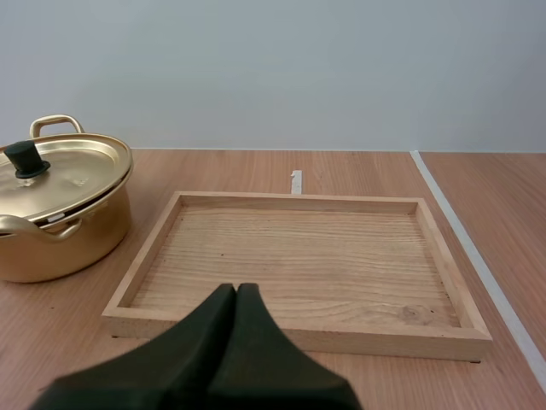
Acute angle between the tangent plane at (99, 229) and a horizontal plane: 76 deg
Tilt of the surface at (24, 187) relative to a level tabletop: 4 deg
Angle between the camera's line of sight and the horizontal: 36 deg
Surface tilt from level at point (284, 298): 1 deg
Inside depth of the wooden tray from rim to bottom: 0.016 metres
